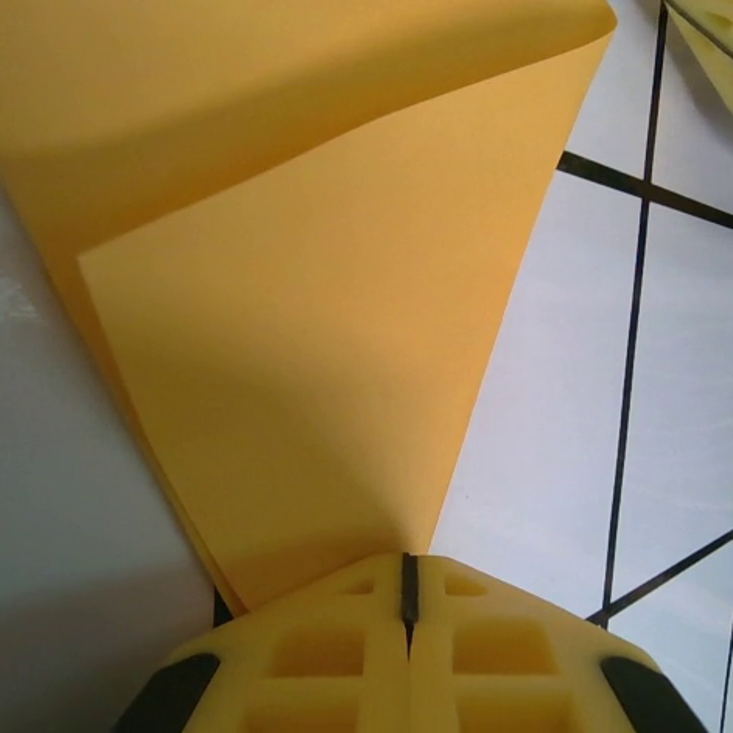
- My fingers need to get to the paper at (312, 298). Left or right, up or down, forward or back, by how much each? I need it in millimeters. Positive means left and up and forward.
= [13, 45, 6]
